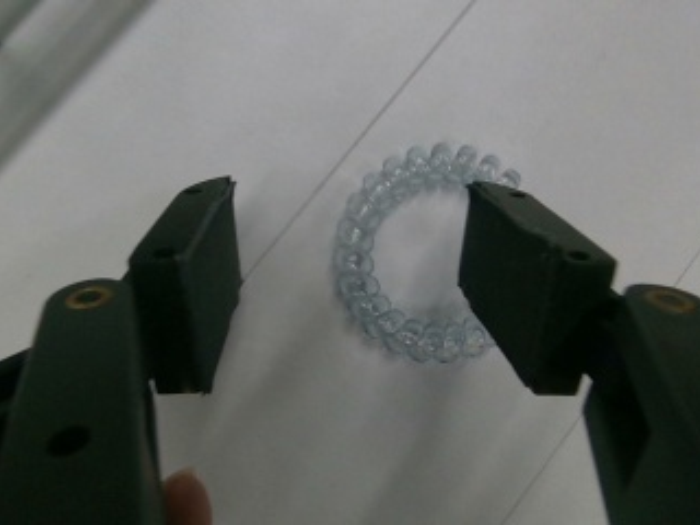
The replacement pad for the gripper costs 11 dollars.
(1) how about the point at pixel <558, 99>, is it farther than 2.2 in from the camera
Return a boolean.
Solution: true
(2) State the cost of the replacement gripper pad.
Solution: 11 dollars
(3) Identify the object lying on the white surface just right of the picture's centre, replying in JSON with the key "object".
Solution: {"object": "clear spiral hair tie"}
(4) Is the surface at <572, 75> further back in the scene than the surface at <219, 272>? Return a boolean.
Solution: true
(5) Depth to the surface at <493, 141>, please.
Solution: 5.0 in
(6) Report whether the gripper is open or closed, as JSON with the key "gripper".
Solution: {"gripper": "open"}
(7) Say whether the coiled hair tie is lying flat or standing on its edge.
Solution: Lying flat
